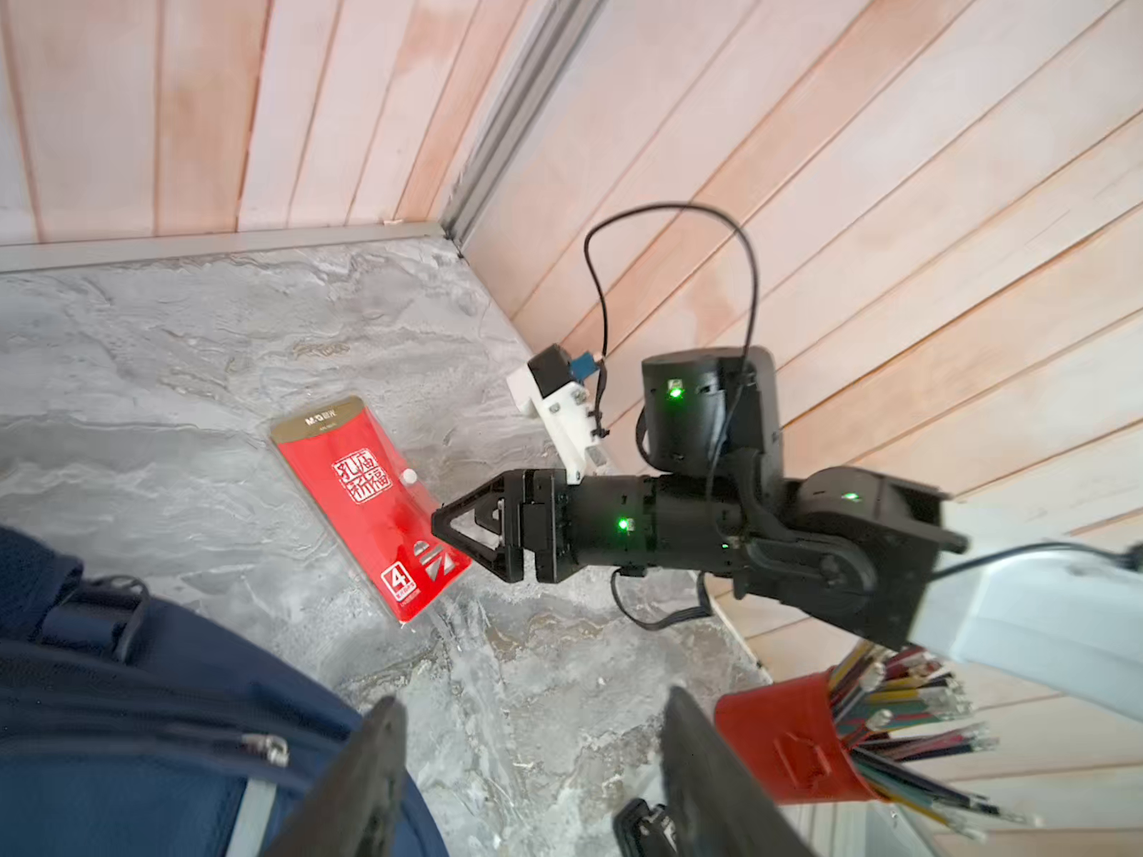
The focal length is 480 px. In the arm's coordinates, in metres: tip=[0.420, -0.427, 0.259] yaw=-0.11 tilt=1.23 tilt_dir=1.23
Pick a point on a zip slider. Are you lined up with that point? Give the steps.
Zip slider: pixel (266, 745)
Going straight down, the gripper lands at: (273, 814)
Offset right in the picture: about -0.024 m
Offset up in the picture: about 0.016 m
Picture right, in the arm's axes = (cos(yaw), sin(yaw)) = (cos(-0.11), sin(-0.11)) = (0.994, -0.110)
Picture up, in the arm's axes = (-sin(yaw), cos(yaw)) = (0.110, 0.994)
Move = offset right * picture right + offset up * picture up = -0.024 * (0.994, -0.110) + 0.016 * (0.110, 0.994) = (-0.022, 0.019) m
New position = tip + move = (0.420, -0.427) + (-0.022, 0.019) = (0.398, -0.408) m
Length of the move = sqrt((-0.022)^2 + 0.019^2) = 0.029 m
Lined up (within 0.02 m)? 0.029 >= 0.02, so no
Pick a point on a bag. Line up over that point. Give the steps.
Bag: pixel (75, 721)
Going straight down, the gripper lands at: (273, 814)
Offset right in the picture: about -0.090 m
Offset up in the picture: about 0.020 m
Picture right, in the arm's axes = (cos(yaw), sin(yaw)) = (cos(-0.11), sin(-0.11)) = (0.994, -0.110)
Picture up, in the arm's axes = (-sin(yaw), cos(yaw)) = (0.110, 0.994)
Move = offset right * picture right + offset up * picture up = -0.090 * (0.994, -0.110) + 0.020 * (0.110, 0.994) = (-0.087, 0.030) m
New position = tip + move = (0.420, -0.427) + (-0.087, 0.030) = (0.333, -0.397) m
Length of the move = sqrt((-0.087)^2 + 0.030^2) = 0.092 m
Already lined up (within 0.02 m)? 0.092 >= 0.02, so no
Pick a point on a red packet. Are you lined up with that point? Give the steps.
Red packet: pixel (346, 462)
Going straight down, the gripper lands at: (273, 814)
Offset right in the picture: about -0.013 m, ignoring height (the point only appears right of the landing spot because of the viewpoint)
Offset up in the picture: about 0.202 m
Picture right, in the arm's axes = (cos(yaw), sin(yaw)) = (cos(-0.11), sin(-0.11)) = (0.994, -0.110)
Picture up, in the arm's axes = (-sin(yaw), cos(yaw)) = (0.110, 0.994)
Move = offset right * picture right + offset up * picture up = -0.013 * (0.994, -0.110) + 0.202 * (0.110, 0.994) = (0.009, 0.202) m
New position = tip + move = (0.420, -0.427) + (0.009, 0.202) = (0.429, -0.225) m
Length of the move = sqrt(0.009^2 + 0.202^2) = 0.202 m
Lined up (within 0.02 m)? 0.202 >= 0.02, so no
